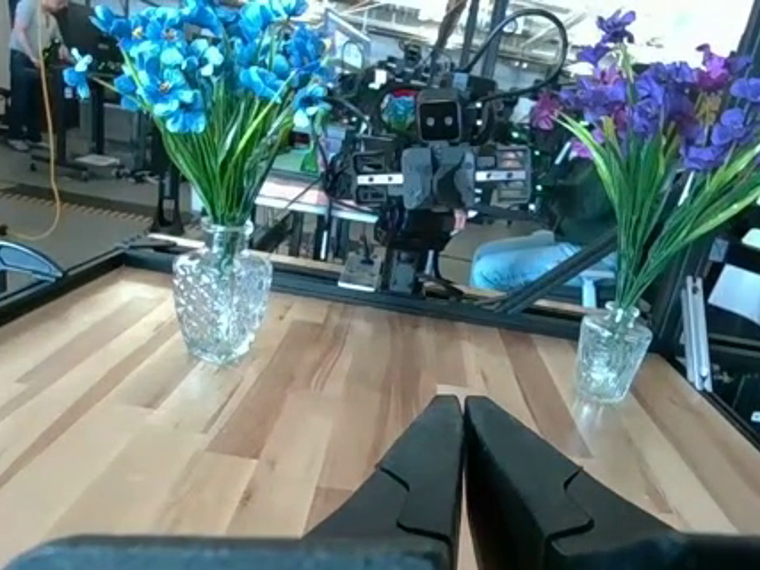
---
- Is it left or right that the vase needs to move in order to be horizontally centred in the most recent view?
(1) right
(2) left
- 2
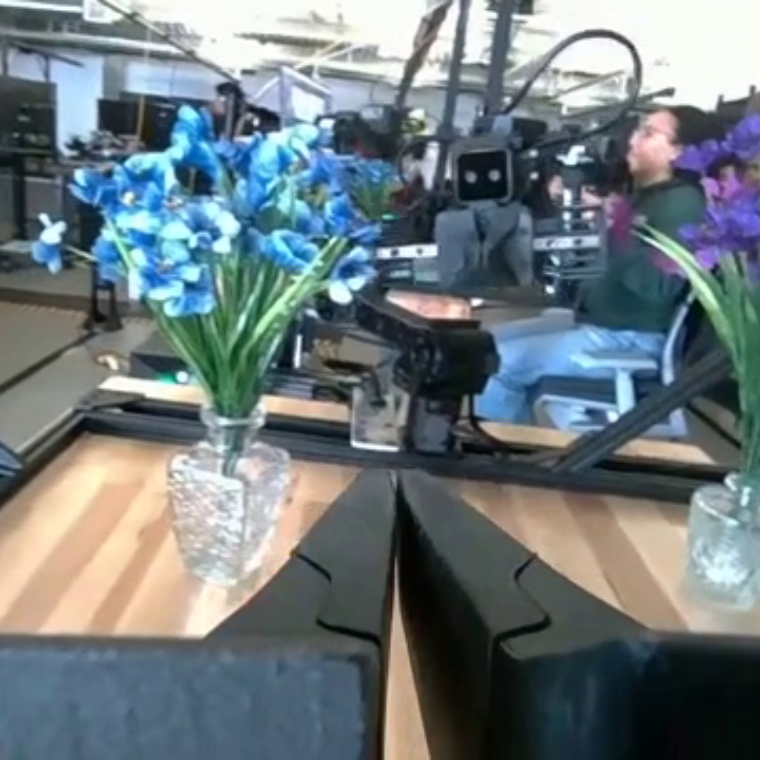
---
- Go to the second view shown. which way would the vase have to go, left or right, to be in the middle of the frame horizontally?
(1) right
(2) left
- 1
